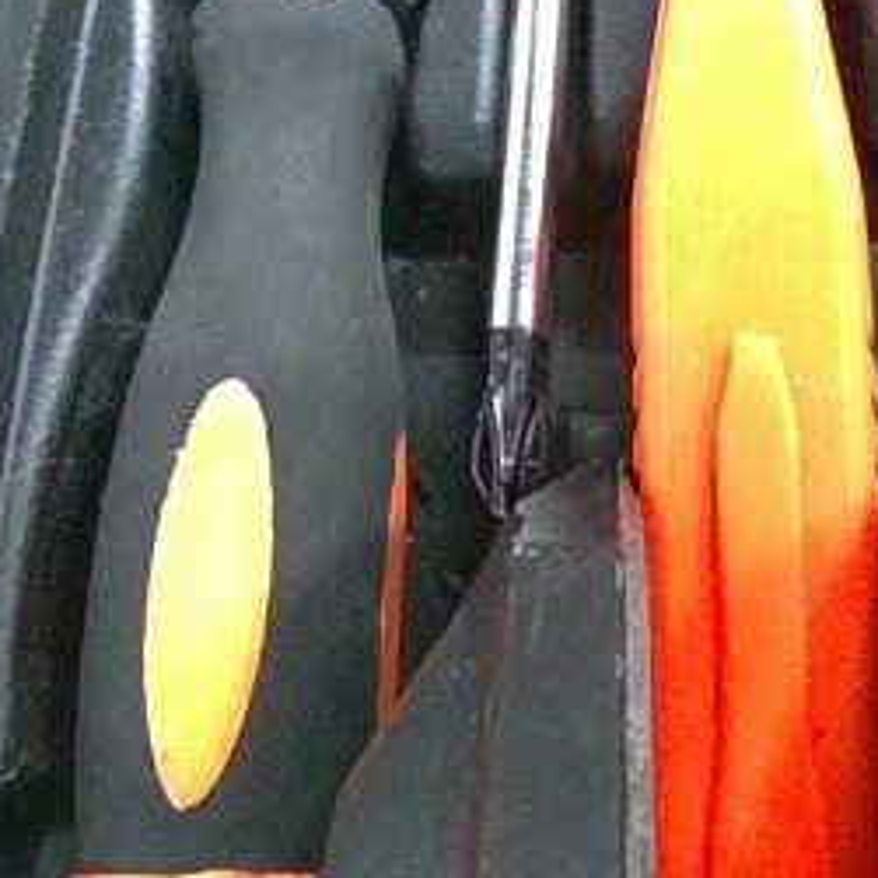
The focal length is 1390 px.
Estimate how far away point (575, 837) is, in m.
0.060
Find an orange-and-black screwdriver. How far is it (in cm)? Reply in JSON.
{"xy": [225, 606], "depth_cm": 9.5}
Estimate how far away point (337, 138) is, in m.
0.109
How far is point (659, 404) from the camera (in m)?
0.088
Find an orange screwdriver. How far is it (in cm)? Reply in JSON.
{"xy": [757, 344], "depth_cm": 8.7}
